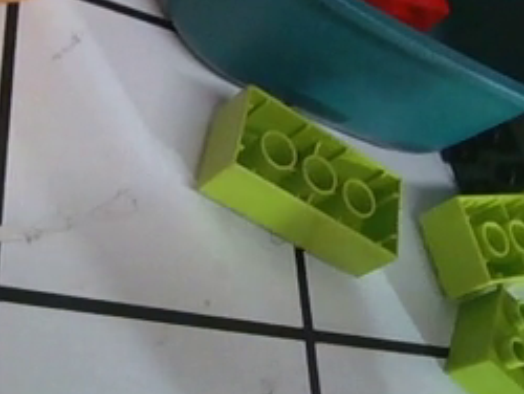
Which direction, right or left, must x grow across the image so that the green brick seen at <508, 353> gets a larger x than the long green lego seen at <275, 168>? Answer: Right.
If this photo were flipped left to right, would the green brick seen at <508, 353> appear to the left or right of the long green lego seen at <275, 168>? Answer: Left.
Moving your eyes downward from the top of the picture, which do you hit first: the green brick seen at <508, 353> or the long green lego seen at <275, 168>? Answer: The long green lego.
